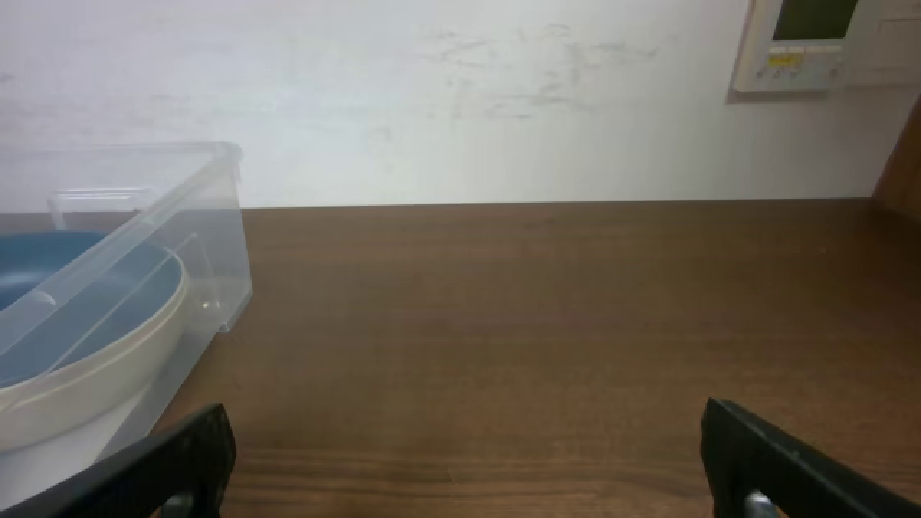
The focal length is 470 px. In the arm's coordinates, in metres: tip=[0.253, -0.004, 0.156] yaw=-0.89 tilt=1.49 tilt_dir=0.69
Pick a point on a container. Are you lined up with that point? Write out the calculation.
Container: pixel (125, 295)
Spot straight below the gripper: below the image
Offset right in the image: about -0.192 m
Offset up in the image: about 0.153 m
Image right, in the arm's axes = (cos(yaw), sin(yaw)) = (cos(-0.89), sin(-0.89)) = (0.629, -0.777)
Image up, in the arm's axes = (-sin(yaw), cos(yaw)) = (0.777, 0.629)
Move = offset right * image right + offset up * image up = -0.192 * (0.629, -0.777) + 0.153 * (0.777, 0.629) = (-0.002, 0.245) m
Target = tip + move = (0.253, -0.004) + (-0.002, 0.245) = (0.251, 0.241) m
Distance to move = sqrt((-0.002)^2 + 0.245^2) = 0.245 m
Lined up (within 0.02 m)? 0.245 >= 0.02, so no
